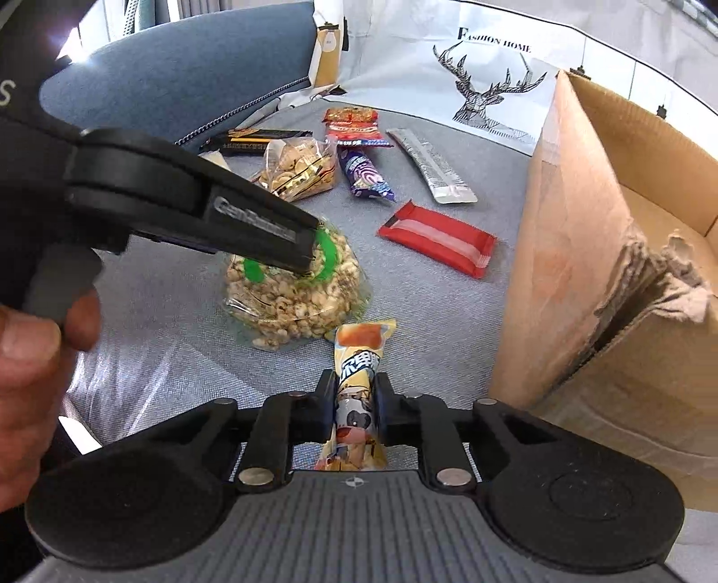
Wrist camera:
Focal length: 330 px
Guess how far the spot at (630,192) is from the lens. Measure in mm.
Its depth is about 284 mm.
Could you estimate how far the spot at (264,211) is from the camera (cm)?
Roughly 10.1 cm.
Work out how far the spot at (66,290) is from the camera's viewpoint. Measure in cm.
Maybe 7.9 cm.
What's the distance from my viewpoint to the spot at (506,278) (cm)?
Around 23.0 cm.
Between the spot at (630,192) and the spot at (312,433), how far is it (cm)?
Best guess: 42.8 cm.
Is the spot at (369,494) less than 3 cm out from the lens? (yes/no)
no
